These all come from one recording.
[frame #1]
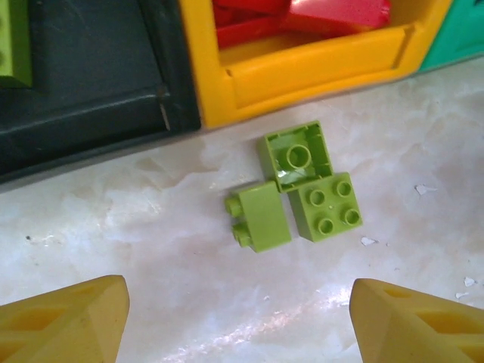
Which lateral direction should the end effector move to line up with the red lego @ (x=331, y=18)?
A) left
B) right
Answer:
B
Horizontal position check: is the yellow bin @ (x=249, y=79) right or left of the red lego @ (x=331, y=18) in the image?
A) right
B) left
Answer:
B
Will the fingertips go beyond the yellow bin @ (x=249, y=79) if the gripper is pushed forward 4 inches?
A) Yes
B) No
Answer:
A
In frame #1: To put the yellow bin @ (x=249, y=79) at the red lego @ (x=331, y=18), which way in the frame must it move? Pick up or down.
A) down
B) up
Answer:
B
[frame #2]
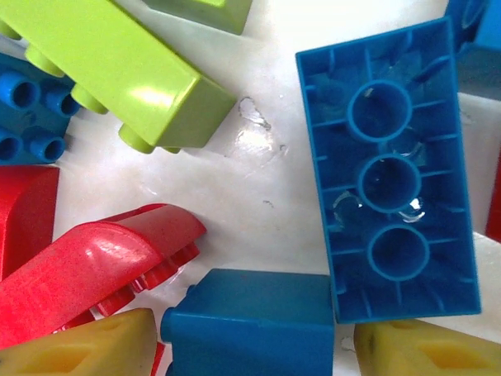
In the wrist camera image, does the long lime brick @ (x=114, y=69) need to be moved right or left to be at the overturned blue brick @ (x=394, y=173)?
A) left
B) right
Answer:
B
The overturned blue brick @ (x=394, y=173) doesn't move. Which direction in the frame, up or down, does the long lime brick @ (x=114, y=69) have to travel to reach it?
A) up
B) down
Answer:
B
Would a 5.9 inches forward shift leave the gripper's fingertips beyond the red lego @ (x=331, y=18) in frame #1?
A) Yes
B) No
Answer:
A
